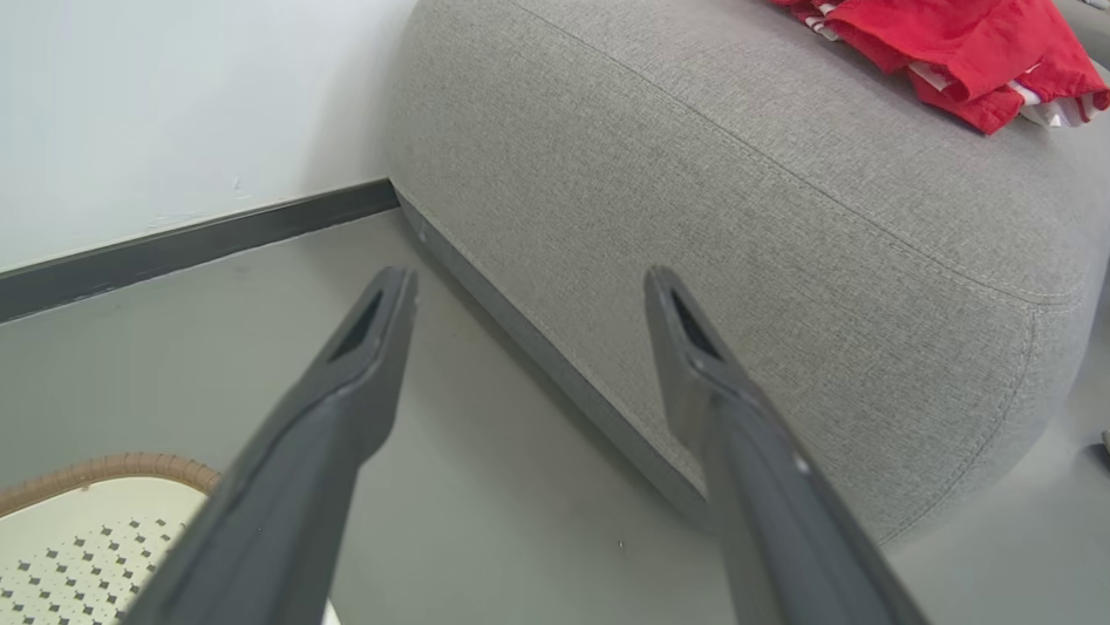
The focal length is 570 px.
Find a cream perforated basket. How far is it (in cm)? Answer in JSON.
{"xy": [4, 582], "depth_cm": 27.7}
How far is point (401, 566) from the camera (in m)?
0.421
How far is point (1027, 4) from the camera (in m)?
0.354
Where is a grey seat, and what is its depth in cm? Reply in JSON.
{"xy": [634, 128], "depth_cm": 36.8}
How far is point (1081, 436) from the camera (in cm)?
70.2
